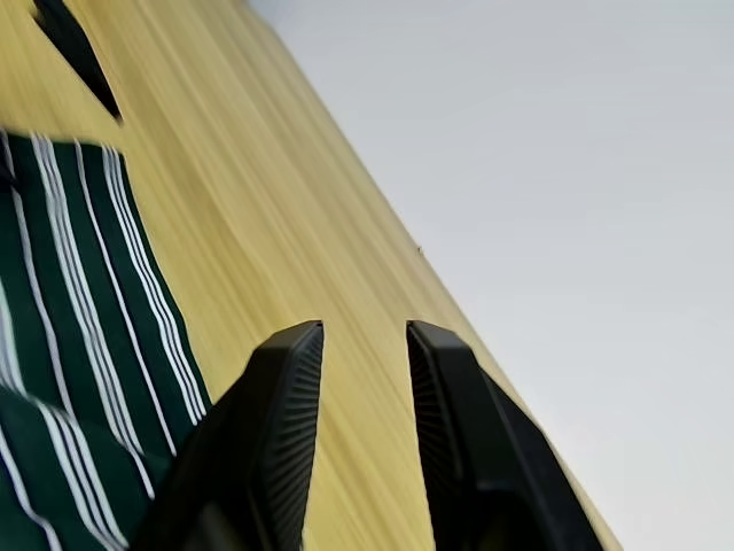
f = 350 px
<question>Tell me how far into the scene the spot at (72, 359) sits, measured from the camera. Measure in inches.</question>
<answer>Approximately 6 in.</answer>
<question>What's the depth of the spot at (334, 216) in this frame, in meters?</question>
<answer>Depth: 0.51 m.</answer>
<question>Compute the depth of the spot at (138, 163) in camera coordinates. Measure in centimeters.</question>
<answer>I'd say 27 cm.</answer>
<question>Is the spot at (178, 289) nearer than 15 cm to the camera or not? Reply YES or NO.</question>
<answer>NO.</answer>
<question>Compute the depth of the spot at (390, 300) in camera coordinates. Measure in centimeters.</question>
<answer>49 cm, roughly.</answer>
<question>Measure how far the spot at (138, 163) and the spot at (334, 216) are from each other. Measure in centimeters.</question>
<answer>It's about 28 cm.</answer>
